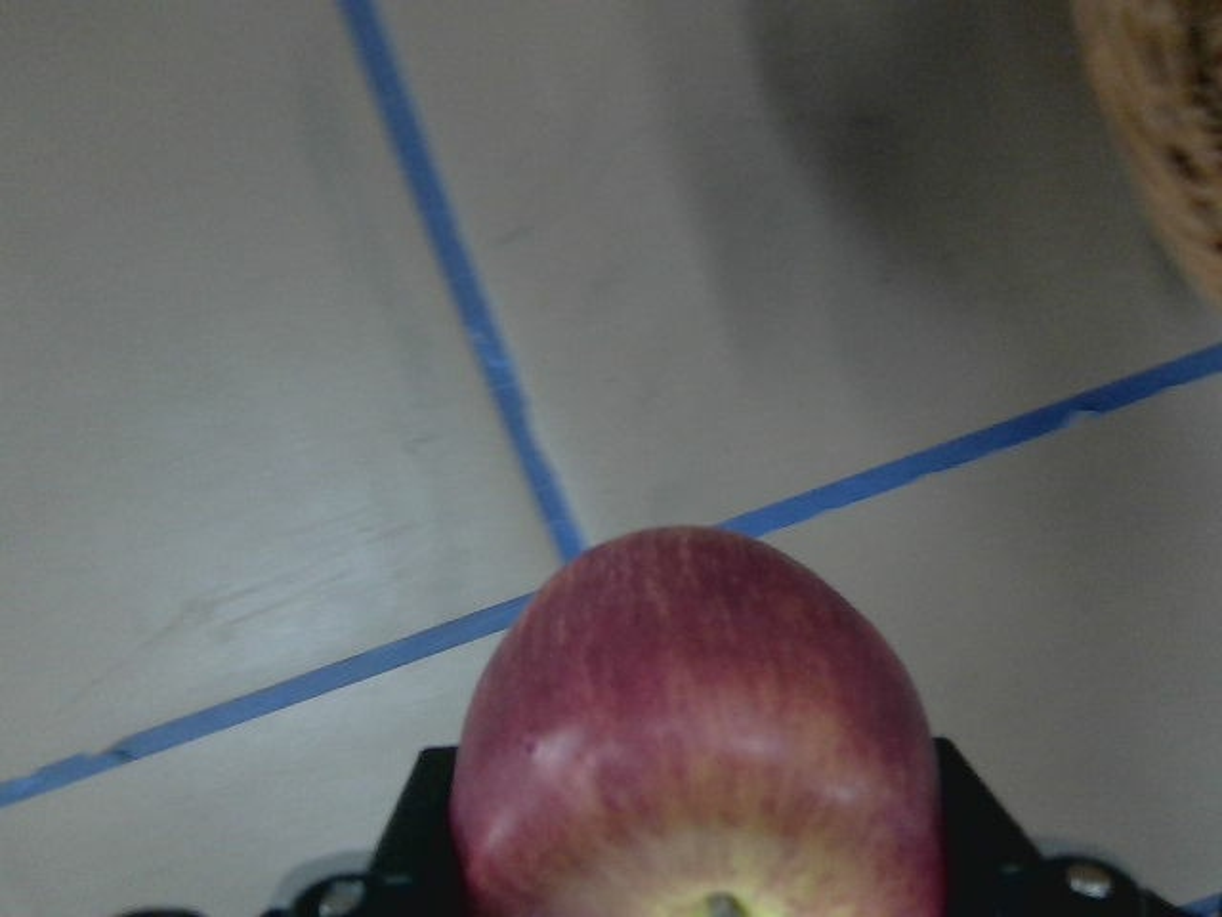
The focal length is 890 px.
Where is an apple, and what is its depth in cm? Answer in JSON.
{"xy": [697, 740], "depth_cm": 11.0}
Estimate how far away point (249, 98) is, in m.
0.255
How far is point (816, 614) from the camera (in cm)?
12.7
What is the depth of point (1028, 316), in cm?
29.1
